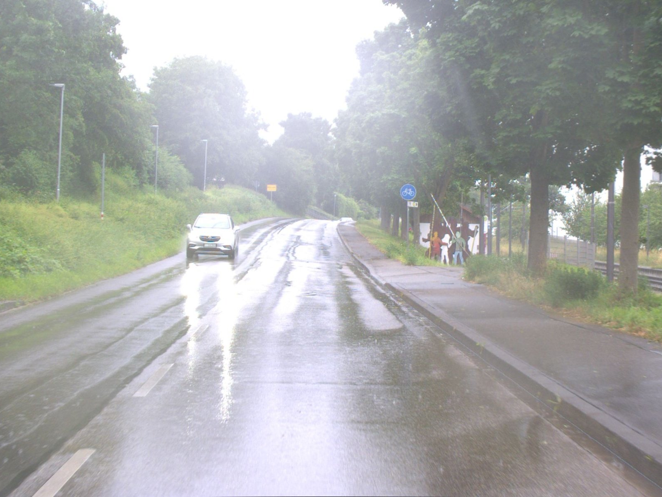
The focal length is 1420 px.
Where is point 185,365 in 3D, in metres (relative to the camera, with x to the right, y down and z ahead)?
(-1.58, 1.25, 15.38)

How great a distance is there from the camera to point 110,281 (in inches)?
1330

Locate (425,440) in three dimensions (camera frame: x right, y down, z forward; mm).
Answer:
(678, 1373, 10193)

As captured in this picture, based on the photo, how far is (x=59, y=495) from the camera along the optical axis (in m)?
8.06

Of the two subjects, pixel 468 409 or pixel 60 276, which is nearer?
pixel 468 409

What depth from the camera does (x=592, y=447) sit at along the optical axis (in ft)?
32.7

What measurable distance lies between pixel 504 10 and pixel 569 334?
19.7 ft

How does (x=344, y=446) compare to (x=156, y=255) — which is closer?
(x=344, y=446)

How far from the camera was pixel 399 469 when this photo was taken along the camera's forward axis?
29.6 ft

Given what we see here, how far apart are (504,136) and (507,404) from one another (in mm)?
21491

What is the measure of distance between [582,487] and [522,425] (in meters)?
2.81

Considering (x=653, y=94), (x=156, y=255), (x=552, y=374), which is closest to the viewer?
(x=552, y=374)

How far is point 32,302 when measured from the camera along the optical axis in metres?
24.9

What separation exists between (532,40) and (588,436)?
510 inches

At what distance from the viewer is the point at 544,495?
8.20 meters

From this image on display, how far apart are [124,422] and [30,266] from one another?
19.3 m

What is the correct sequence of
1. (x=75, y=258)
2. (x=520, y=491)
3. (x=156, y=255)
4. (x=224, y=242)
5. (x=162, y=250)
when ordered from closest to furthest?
(x=520, y=491)
(x=75, y=258)
(x=156, y=255)
(x=162, y=250)
(x=224, y=242)

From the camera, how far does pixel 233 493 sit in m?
8.26

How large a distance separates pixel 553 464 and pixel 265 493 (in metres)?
2.26

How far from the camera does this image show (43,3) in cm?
5476

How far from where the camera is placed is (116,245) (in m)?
41.4

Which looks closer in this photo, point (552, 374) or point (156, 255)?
point (552, 374)

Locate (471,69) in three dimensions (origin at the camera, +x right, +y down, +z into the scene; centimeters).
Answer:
(298, -378, 3018)
